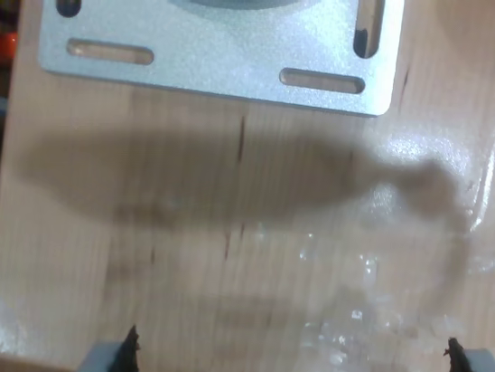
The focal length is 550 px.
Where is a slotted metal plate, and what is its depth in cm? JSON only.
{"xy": [226, 63], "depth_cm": 20.1}
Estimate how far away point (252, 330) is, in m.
0.22
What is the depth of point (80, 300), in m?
0.21
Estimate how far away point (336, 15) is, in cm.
19.9
